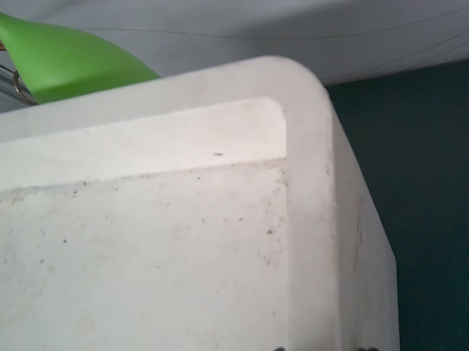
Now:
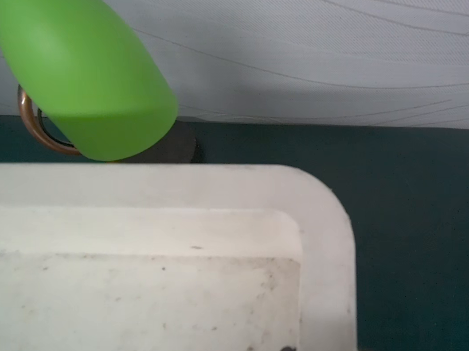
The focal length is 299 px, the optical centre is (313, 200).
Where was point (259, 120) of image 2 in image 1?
hidden
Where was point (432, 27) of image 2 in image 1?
out of view
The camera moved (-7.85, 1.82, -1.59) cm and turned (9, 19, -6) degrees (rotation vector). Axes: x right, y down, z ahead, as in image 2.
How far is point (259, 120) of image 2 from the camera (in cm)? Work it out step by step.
Match in image 1: hidden, so can't triangulate
Depth by eye: about 50.0 cm
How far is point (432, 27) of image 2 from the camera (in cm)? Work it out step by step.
Match in image 1: out of view, so can't triangulate
Depth by eye: about 34.6 cm
